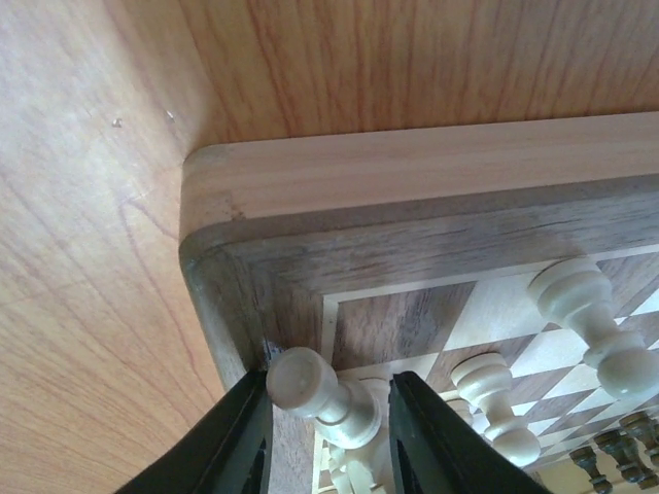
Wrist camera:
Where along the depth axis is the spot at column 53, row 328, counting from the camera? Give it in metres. 0.103
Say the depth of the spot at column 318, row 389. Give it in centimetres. 8.0
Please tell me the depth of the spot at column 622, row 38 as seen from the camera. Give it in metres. 0.079
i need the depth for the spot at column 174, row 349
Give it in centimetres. 12.2
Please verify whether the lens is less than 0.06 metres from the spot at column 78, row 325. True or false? False.
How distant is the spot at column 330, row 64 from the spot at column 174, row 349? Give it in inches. 3.7
